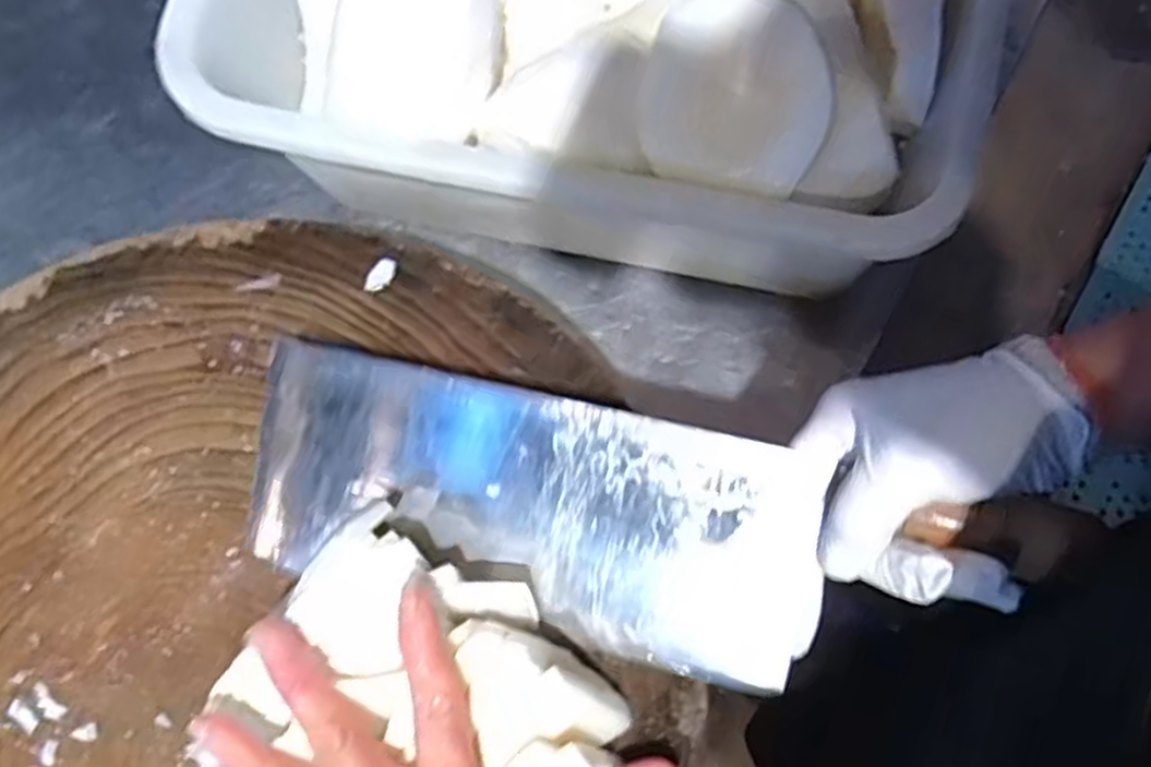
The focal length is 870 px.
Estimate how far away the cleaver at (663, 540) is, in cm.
37.5
